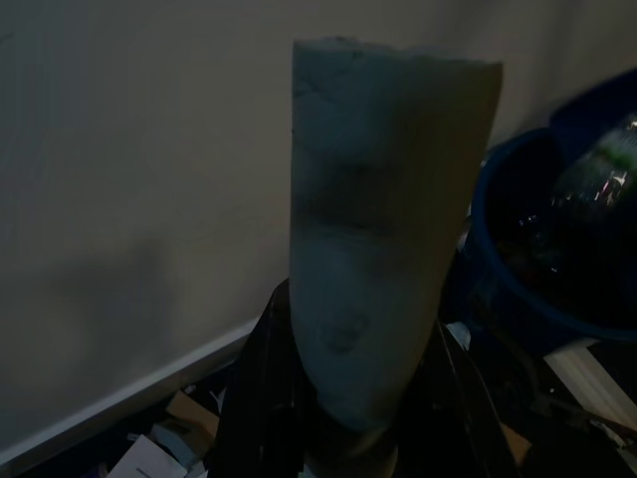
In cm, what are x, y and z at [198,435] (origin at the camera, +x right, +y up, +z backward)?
(-17.4, -27.6, -56.6)

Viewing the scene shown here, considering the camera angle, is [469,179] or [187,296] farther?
[187,296]

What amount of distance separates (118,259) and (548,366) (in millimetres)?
614

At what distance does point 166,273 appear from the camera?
0.43 meters

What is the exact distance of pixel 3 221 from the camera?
311 mm

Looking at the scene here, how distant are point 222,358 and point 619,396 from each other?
0.58 metres

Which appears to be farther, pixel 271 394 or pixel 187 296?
pixel 187 296

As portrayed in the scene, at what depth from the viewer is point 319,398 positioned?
0.218 ft

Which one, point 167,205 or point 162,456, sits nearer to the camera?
point 167,205

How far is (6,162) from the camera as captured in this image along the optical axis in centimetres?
28.3

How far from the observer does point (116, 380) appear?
533 mm

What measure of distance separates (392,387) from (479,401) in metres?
0.01

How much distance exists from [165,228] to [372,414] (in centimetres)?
36.4

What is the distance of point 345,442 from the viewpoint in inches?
2.75

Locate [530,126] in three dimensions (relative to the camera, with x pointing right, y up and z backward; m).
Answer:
(0.292, 0.157, -0.572)

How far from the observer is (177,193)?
1.216 feet

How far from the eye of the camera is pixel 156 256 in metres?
0.41
